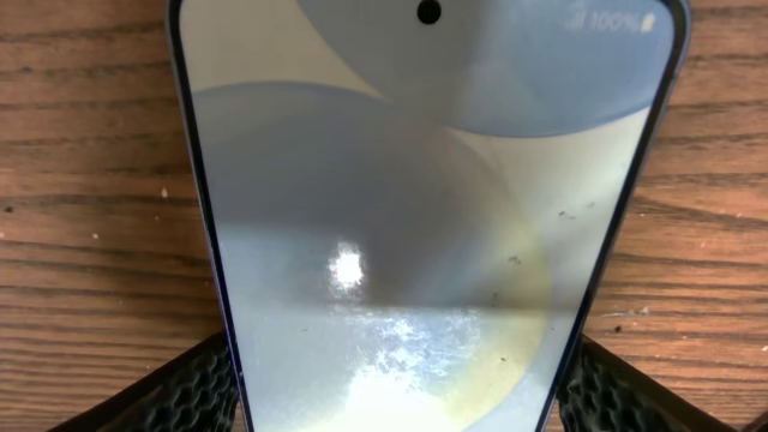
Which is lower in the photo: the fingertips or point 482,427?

point 482,427

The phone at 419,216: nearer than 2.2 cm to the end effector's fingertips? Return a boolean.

false

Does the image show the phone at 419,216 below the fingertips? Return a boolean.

false

